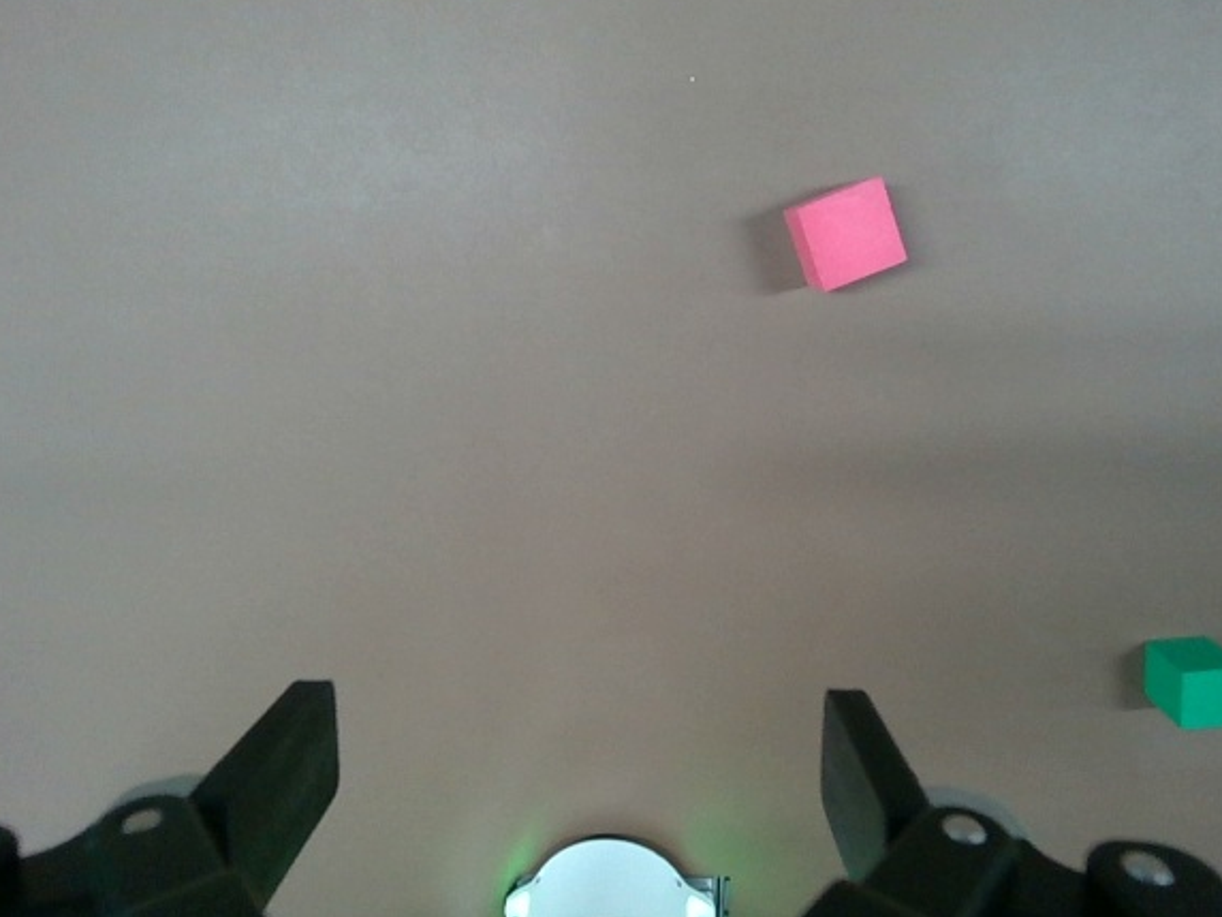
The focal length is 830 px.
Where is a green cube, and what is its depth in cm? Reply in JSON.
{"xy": [1197, 680], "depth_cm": 62.8}
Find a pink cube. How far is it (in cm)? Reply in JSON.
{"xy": [847, 236], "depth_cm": 55.3}
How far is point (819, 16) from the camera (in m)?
0.575
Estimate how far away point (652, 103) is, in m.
0.593
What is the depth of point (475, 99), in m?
0.597
